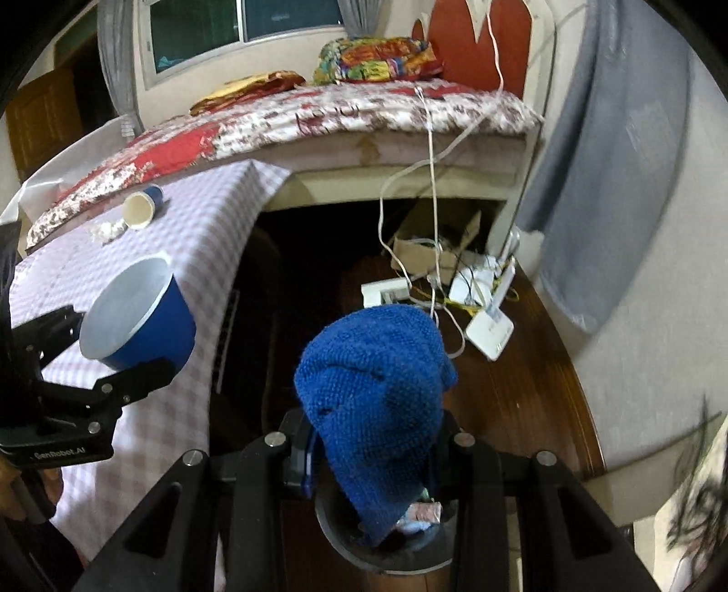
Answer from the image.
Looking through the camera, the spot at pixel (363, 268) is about 90 centimetres away.
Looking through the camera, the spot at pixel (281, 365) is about 68 centimetres away.
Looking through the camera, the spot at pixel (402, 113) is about 50 centimetres away.
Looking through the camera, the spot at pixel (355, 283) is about 86 centimetres away.
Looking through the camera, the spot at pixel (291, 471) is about 7 centimetres away.
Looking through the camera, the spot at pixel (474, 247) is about 93 centimetres away.
